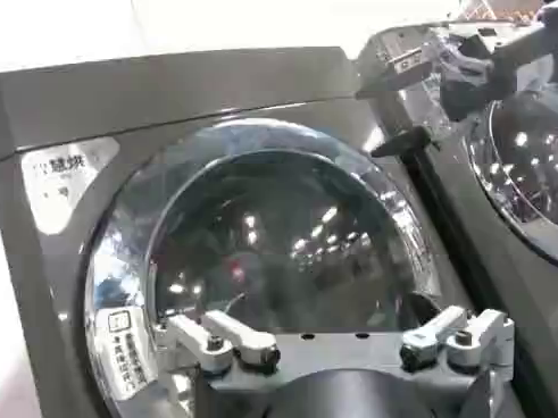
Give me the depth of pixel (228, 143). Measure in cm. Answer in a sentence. It's roughly 60 cm from the lens.
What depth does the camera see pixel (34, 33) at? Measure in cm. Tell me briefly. Looks like 145 cm.
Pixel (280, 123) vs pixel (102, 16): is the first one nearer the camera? Yep.
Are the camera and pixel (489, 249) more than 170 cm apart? Nope.
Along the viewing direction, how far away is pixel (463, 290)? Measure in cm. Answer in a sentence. It's 69 cm away.
